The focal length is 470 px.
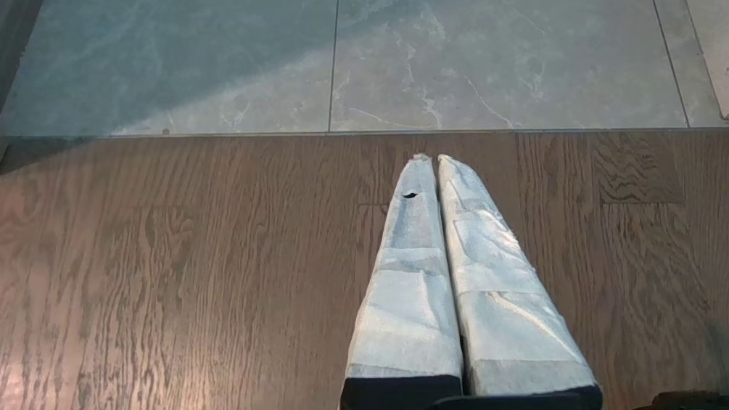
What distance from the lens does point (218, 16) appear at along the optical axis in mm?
953

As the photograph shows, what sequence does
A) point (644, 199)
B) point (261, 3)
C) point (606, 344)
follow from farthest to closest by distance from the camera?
point (261, 3) > point (644, 199) > point (606, 344)

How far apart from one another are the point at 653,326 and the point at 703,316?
0.076m

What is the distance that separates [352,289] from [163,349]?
0.290 metres

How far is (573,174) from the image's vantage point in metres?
0.762

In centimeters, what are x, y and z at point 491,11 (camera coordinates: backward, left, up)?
(-90.3, -24.8, 37.8)

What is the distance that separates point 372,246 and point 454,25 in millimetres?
475

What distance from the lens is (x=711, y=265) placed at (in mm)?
688

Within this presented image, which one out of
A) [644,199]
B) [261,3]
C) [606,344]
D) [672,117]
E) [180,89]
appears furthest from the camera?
[261,3]

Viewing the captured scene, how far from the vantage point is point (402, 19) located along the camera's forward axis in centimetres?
91.4

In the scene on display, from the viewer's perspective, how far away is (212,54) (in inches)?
36.01

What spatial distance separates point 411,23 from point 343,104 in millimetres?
223

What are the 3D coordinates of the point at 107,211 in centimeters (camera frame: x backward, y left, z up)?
(-80.3, 42.5, -1.1)

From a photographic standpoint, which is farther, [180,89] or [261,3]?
[261,3]

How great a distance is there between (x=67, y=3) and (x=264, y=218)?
25.88 inches

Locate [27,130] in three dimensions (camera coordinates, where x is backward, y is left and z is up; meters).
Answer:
(-0.874, 0.604, 0.133)

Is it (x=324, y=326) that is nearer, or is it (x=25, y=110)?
(x=324, y=326)

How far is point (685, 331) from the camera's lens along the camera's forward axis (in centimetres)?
65.9

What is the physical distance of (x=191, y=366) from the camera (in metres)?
0.701

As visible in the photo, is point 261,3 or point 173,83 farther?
point 261,3

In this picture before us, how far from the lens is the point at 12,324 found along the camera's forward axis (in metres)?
0.749

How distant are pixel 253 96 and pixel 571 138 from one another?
56.9 centimetres

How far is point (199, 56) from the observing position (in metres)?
0.917
